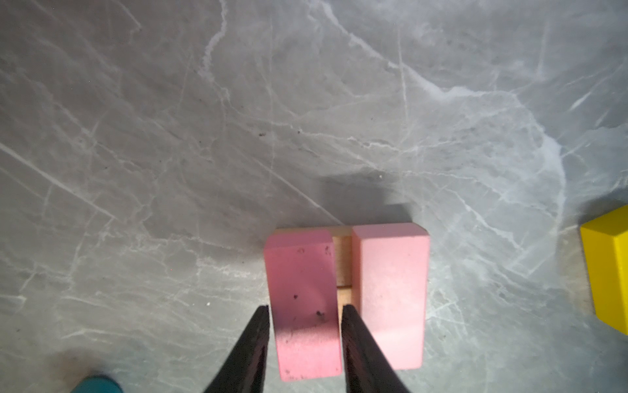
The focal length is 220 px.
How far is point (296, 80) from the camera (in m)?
0.105
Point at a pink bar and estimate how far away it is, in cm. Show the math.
Position in the image: (297, 252)
Edges: (271, 308), (336, 302)
Size in pixels = √((336 − 271)² + (308 − 302)²) = 65 px
Real size ≈ 2.8 cm
Distance = focal length × real size ÷ size in pixels = 220 × 2.8 ÷ 65 = 9.5 cm
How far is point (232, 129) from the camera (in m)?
0.108
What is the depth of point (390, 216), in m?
0.118
